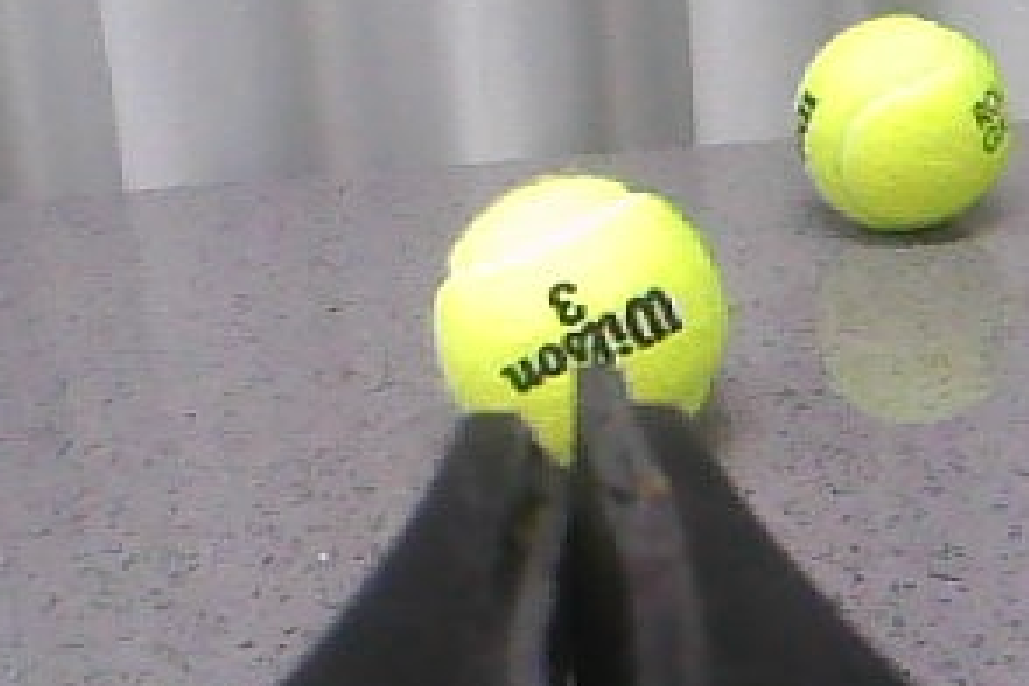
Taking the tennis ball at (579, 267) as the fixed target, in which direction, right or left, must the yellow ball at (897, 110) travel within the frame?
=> left
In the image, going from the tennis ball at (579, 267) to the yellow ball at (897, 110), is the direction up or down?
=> up
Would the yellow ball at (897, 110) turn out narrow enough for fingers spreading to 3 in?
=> yes
